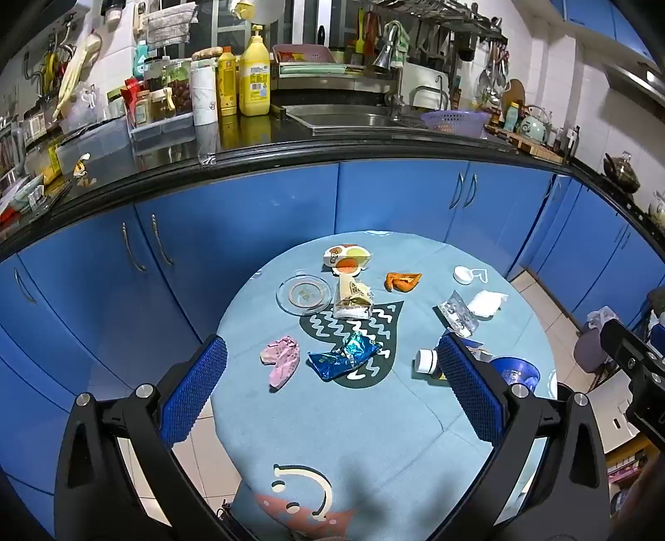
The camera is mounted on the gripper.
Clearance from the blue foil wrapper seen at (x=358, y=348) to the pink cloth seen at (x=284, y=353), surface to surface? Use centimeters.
1.3 centimetres

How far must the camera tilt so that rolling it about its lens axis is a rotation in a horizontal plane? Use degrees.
48°

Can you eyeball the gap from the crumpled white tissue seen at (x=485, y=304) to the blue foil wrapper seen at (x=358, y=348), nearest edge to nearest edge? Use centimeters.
17.5 centimetres

